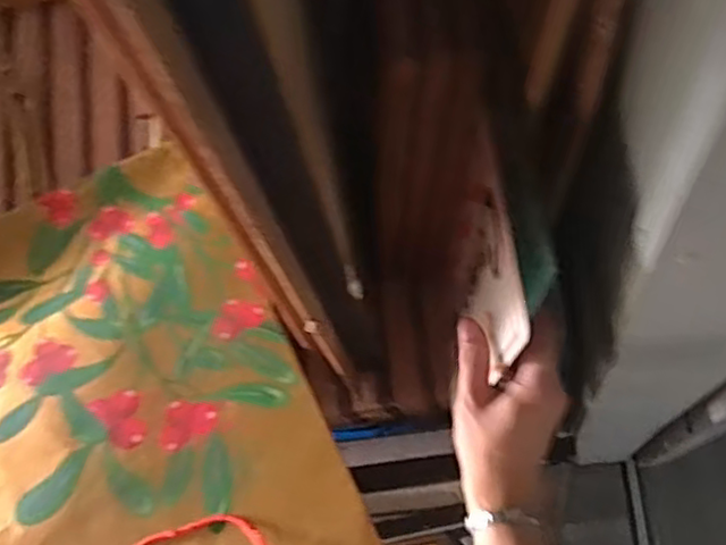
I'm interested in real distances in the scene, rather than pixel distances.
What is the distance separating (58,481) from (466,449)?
1.110 ft

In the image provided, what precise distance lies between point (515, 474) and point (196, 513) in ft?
0.856

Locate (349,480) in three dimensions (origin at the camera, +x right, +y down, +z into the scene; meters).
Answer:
(-0.007, 0.168, 0.580)

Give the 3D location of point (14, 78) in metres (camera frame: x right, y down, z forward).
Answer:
(-0.359, -0.197, 0.946)

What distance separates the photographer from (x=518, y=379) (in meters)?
0.481

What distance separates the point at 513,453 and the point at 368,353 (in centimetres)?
27.7

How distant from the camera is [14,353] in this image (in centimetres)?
68.7

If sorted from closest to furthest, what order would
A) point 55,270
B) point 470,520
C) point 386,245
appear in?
1. point 470,520
2. point 386,245
3. point 55,270

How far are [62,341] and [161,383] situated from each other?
0.321 feet

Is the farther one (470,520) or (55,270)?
(55,270)

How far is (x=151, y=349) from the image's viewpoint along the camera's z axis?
65.9cm

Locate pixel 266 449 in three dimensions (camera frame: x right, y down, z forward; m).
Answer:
(-0.072, 0.145, 0.605)

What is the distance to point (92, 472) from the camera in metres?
0.626

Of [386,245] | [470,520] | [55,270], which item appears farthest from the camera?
[55,270]

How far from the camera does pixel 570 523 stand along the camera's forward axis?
1206mm

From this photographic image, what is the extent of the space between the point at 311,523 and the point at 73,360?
250mm

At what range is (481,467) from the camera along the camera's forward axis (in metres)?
0.475

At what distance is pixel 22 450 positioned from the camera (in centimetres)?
65.0

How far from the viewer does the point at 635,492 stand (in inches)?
50.49

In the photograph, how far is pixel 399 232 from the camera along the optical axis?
0.641m

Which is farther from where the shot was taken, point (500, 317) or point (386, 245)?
point (386, 245)

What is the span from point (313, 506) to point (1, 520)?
242 millimetres
